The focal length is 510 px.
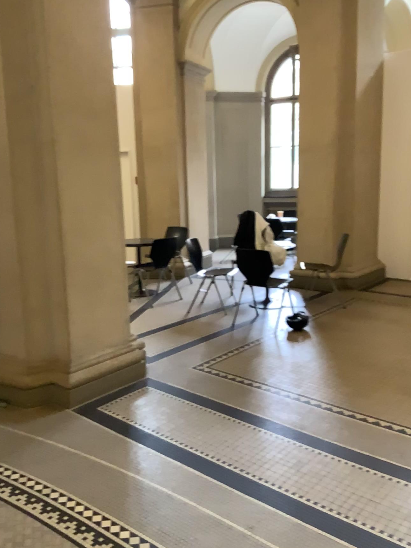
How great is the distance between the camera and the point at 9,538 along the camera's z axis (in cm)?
224

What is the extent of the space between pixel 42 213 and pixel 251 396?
1914 mm

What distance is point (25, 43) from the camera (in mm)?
3253

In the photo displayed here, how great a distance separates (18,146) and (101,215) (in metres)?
0.71

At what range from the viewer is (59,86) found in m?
3.29

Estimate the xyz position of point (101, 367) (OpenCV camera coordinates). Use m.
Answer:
(-0.75, 0.68, 3.71)

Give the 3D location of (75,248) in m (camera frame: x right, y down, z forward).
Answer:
(-0.89, -0.17, 3.50)

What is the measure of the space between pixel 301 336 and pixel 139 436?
2.17m

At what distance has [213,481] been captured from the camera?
2.60 meters

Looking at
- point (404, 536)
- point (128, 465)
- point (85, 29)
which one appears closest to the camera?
point (404, 536)

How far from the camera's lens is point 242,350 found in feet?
14.8

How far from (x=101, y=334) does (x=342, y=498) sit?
2.03 meters

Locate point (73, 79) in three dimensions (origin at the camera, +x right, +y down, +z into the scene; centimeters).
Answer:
(-86, -127, 333)

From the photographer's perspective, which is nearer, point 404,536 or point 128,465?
point 404,536

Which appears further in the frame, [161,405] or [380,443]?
[161,405]

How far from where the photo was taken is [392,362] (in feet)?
13.5

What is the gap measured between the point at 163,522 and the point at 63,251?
189 cm

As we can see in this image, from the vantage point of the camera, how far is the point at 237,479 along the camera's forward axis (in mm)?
2612

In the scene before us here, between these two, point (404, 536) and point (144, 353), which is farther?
point (144, 353)

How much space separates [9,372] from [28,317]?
0.41 metres

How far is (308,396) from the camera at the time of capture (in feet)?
11.7

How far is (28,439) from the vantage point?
3096 mm

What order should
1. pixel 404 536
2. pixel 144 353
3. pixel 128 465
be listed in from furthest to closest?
1. pixel 144 353
2. pixel 128 465
3. pixel 404 536
